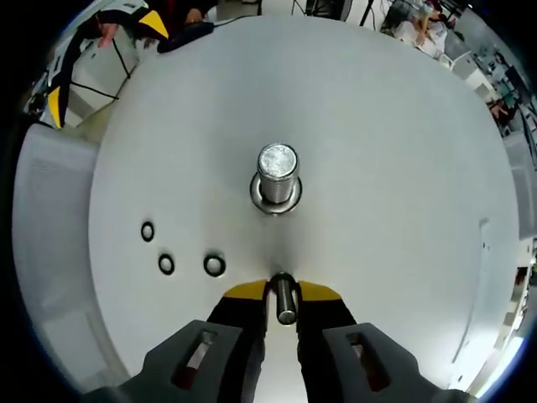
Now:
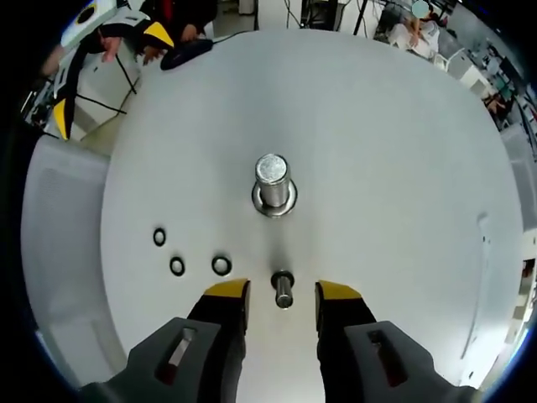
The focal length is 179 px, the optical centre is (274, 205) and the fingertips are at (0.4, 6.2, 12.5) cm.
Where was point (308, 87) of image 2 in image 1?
[314, 76]
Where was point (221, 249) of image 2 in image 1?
[214, 248]
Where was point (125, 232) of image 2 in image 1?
[113, 225]
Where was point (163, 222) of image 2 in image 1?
[152, 215]
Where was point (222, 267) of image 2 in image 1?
[215, 268]
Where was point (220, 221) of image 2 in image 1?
[213, 216]
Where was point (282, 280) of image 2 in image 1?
[282, 283]
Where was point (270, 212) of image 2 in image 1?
[270, 209]
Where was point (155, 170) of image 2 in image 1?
[146, 159]
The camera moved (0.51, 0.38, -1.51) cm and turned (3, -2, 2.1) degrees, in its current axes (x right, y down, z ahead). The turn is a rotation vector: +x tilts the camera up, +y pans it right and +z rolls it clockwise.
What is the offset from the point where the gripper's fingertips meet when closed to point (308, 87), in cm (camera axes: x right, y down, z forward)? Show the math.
In image 1: (314, 76)
Lens distortion: too large to triangulate
Depth by eye ≈ 18.9 cm
Right of the camera ≈ 4.3 cm
Down from the camera ≈ -15.0 cm
Offset = (right, down, depth) − fingertips = (4.3, -15.0, 18.9) − (0.4, 6.2, 12.5) = (3.9, -21.2, 6.4) cm
Between the fingers? no
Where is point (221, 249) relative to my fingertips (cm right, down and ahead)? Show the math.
In image 1: (214, 248)
Lens distortion: too large to triangulate
Depth by eye ≈ 14.9 cm
Right of the camera ≈ -4.7 cm
Down from the camera ≈ 3.9 cm
Offset = (right, down, depth) − fingertips = (-4.7, 3.9, 14.9) − (0.4, 6.2, 12.5) = (-5.1, -2.3, 2.4) cm
Between the fingers? no
